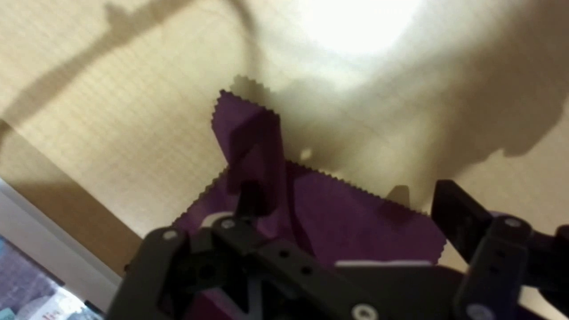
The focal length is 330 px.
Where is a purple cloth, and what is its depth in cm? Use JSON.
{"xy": [346, 225], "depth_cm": 17.9}
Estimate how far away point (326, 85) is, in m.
0.17
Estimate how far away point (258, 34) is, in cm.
15.8
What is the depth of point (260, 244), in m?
0.10
